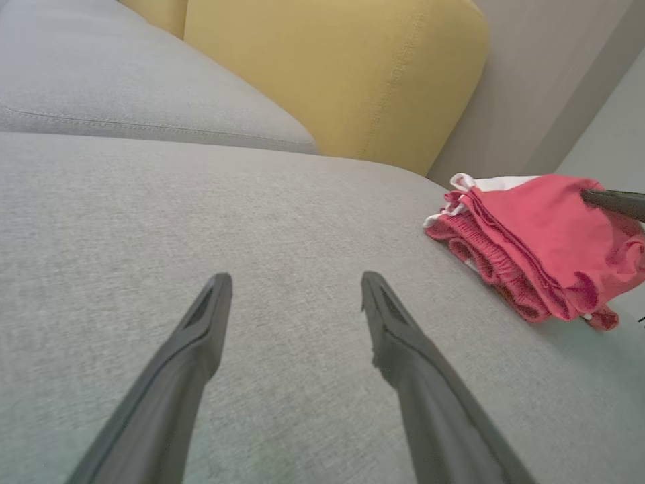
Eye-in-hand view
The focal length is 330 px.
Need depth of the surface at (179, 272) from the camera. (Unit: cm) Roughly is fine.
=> 16 centimetres or so.
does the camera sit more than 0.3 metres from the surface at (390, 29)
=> Yes
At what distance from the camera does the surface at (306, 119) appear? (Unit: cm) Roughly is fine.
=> Somewhere near 80 centimetres.
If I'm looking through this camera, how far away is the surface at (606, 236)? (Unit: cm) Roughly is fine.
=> Estimated at 29 centimetres.
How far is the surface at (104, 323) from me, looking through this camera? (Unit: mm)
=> Estimated at 125 millimetres.
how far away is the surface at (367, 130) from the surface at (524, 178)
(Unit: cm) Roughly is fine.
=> Close to 41 centimetres.
